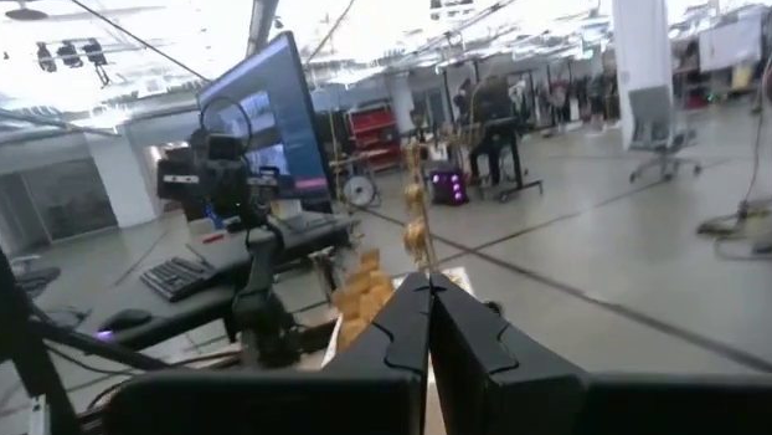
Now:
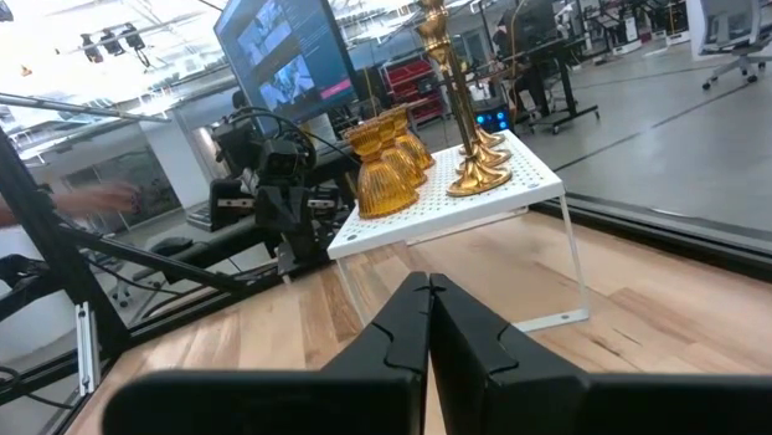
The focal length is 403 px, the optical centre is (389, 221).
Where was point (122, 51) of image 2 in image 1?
[80, 64]
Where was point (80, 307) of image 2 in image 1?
[35, 400]
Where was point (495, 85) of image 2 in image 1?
[453, 149]
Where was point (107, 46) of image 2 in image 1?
[65, 59]
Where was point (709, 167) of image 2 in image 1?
[630, 255]
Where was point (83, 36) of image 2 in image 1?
[39, 44]
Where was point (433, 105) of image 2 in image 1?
[393, 155]
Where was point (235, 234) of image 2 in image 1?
[196, 311]
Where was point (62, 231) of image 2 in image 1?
[33, 325]
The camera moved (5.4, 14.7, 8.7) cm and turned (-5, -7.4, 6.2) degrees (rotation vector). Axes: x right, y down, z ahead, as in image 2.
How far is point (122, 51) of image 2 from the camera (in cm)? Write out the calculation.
Match in image 1: (80, 64)
Lens distortion: small
Corrected for the turn = (80, 64) rotated by (5, 7.4, -6.2) degrees = (132, 68)
Shift in y = 68 - 51 = 17 px
Pixels from centre = 68 - 221 = -153 px
Depth = (focal length * move down - pixels from centre * move ahead) / shift = (403 * 14.7 - (-153) * 8.7) / 17 = (5924.1 - (-1331.1)) / 17 = 7255.2 / 17 = 426.8 cm
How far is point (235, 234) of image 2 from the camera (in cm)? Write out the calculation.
Match in image 1: (196, 311)
Lens distortion: small
Corrected for the turn = (196, 311) rotated by (5, 7.4, -6.2) degrees = (267, 287)
Shift in y = 287 - 234 = 53 px
Pixels from centre = 287 - 221 = 66 px
Depth = (focal length * move down - pixels from centre * move ahead) / shift = (403 * 14.7 - 66 * 8.7) / 53 = (5924.1 - 574.2) / 53 = 5349.9 / 53 = 100.9 cm
